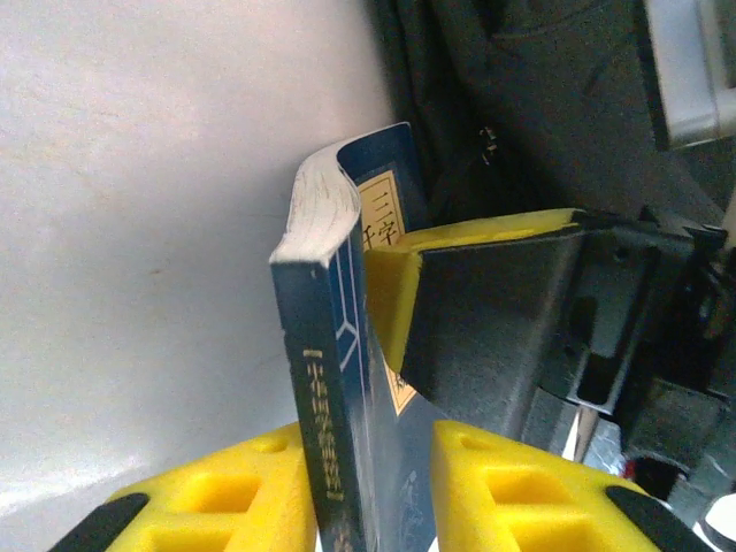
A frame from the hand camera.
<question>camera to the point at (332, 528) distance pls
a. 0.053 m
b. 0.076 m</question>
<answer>b.</answer>
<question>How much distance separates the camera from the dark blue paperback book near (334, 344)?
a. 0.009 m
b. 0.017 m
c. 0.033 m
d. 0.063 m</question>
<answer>d.</answer>
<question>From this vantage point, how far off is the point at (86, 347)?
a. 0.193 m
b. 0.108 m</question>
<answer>b.</answer>
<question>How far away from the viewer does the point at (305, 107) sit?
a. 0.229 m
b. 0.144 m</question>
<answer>b.</answer>
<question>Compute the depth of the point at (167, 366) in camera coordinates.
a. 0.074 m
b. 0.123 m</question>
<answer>b.</answer>
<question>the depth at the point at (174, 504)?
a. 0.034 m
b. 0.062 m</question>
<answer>b.</answer>
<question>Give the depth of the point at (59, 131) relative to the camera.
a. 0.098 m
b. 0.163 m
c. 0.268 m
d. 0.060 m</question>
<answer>a.</answer>
